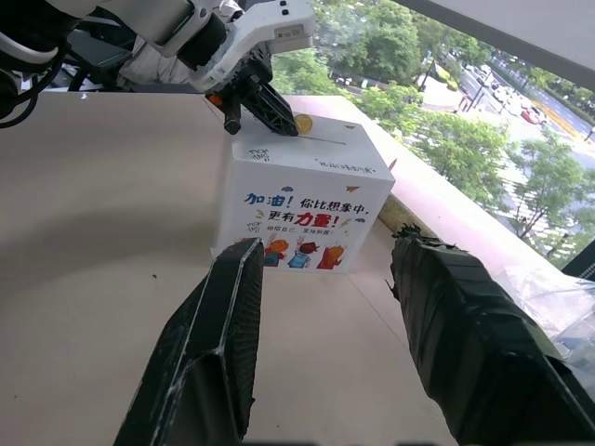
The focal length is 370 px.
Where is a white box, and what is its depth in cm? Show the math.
Position in the image: (309, 194)
Edge pixels: (225, 179), (380, 207)
Size in the image = √((380 − 225)² + (207 − 179)²) = 158 px
Physical size ≈ 17.0 cm
Distance = focal length × physical size ÷ size in the image = 370 × 17.0 ÷ 158 = 39.8 cm
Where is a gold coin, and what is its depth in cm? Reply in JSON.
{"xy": [304, 123], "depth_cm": 41.3}
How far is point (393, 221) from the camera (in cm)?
54.7
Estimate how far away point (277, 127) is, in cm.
38.3
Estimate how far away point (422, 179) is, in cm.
68.6
